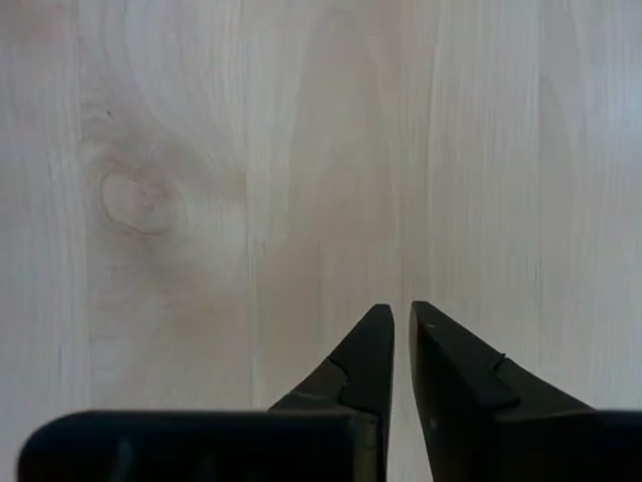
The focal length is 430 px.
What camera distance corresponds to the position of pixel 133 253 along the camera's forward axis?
0.128 meters

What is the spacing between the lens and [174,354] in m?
0.129

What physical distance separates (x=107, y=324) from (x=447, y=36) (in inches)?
5.27

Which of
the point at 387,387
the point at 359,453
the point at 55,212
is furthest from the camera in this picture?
the point at 55,212

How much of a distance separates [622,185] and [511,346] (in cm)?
6.7

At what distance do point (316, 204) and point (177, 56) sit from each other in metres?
0.058

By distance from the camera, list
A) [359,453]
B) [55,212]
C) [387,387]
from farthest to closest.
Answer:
[55,212] → [387,387] → [359,453]

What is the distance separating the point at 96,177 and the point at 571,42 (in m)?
0.155

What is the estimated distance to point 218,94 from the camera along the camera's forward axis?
129 millimetres

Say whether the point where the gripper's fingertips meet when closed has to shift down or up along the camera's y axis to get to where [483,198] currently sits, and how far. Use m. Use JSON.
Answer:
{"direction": "up", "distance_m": 0.034}

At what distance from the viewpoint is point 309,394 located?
0.202 ft

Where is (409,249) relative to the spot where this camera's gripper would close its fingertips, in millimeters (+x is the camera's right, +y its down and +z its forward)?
(9, -18, 26)

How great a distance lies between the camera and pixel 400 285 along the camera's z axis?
0.440 ft

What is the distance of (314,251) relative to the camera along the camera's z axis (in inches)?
5.19

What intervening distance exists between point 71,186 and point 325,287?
77 millimetres

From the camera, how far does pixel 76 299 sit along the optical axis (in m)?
0.127

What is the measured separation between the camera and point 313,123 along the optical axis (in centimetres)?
13.1

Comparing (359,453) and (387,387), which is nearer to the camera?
(359,453)

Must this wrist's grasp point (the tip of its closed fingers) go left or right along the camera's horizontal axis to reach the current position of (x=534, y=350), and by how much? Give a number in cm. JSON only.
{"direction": "right", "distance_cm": 5.2}

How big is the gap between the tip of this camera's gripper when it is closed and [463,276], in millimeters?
39

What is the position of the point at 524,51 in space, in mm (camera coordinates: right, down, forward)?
(67, -62, 136)

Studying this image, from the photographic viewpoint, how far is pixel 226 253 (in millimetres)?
130

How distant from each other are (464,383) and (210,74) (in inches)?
4.32

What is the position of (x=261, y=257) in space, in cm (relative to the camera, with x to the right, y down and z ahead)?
(-1.7, 0.5, 13.1)

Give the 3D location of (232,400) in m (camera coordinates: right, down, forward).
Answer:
(-0.026, 0.048, 0.131)

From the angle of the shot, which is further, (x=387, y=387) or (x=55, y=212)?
(x=55, y=212)
